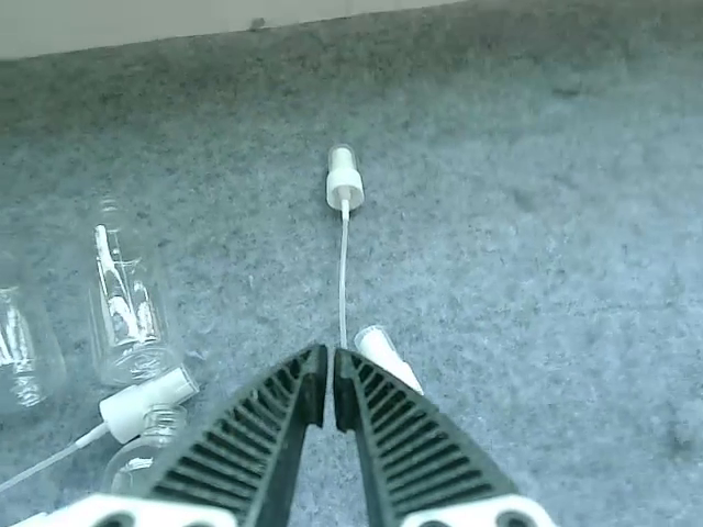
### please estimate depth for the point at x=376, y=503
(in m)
roughly 0.082 m

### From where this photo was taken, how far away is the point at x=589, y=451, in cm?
roughly 23.6 cm

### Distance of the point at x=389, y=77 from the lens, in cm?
roughly 37.7 cm

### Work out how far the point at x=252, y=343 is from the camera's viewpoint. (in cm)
roughly 26.4 cm

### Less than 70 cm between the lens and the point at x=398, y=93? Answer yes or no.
yes

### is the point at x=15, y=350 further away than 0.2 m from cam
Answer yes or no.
yes

